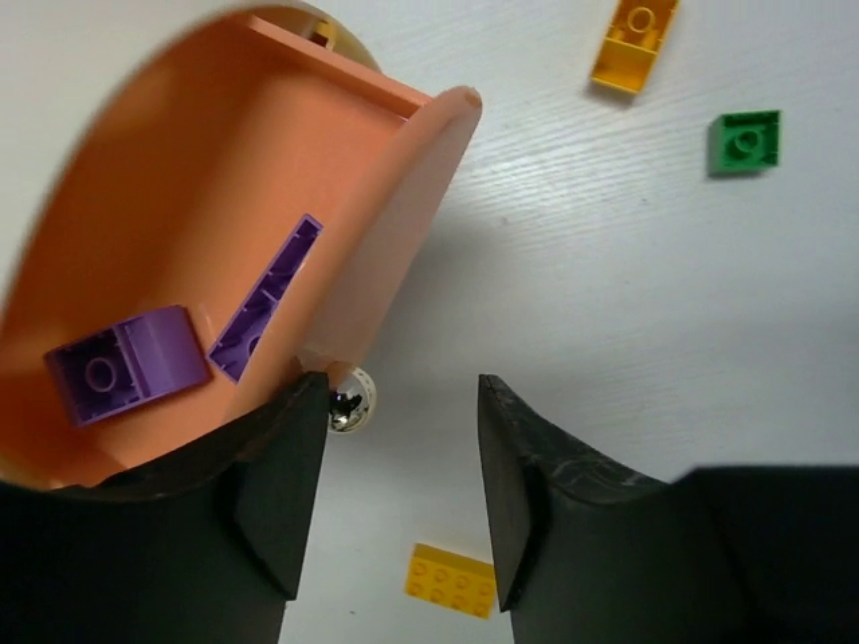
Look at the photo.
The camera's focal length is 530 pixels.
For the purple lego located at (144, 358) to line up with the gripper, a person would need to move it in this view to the right.
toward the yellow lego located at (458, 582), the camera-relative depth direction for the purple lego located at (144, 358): farther
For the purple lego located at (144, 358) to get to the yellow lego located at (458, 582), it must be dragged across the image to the right.
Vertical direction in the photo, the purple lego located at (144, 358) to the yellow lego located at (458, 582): down.
